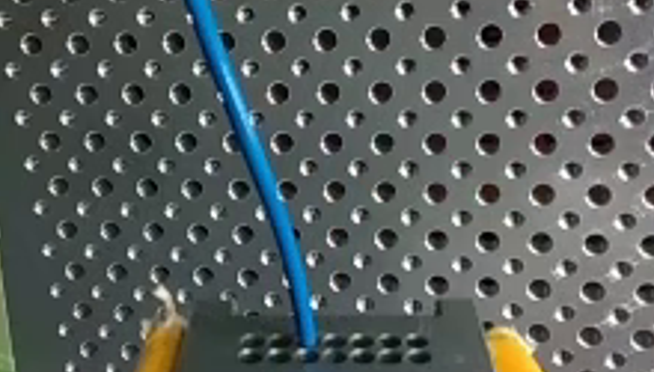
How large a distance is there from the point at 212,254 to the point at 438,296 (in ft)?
0.317

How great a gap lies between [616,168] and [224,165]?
5.97 inches

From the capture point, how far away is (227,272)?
0.380m

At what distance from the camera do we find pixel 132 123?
36.4 centimetres

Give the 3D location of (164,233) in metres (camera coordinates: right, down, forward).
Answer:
(-0.069, 0.020, 0.379)

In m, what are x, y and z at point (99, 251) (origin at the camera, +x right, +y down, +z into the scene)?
(-0.099, 0.029, 0.389)

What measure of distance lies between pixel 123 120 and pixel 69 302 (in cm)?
9.3

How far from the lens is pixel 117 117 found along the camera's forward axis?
0.365 m

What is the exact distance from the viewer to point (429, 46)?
330 mm

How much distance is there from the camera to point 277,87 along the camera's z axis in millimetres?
350

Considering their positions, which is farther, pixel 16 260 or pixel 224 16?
pixel 16 260

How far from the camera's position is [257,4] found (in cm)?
33.7

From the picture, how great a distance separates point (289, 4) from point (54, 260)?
0.520 ft

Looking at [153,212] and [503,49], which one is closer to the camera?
[503,49]

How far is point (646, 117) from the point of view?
322 millimetres

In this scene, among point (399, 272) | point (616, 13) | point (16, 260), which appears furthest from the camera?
point (16, 260)

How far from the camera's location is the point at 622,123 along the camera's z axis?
1.066 feet

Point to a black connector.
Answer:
[334,361]
